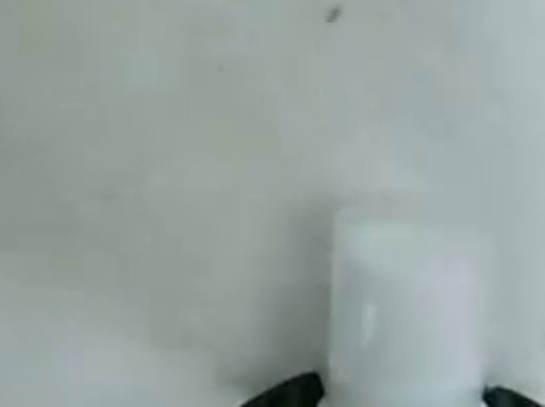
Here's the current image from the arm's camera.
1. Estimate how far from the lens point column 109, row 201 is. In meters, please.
0.150 meters from the camera.
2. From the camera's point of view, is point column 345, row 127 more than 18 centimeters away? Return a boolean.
false
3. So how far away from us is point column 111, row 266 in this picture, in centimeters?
Point column 111, row 266 sits about 15.3 centimeters away.
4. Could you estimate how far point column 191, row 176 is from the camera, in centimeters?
Roughly 14.6 centimeters.
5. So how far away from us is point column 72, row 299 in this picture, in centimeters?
I'd say 15.5 centimeters.
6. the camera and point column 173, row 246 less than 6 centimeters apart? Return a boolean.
false
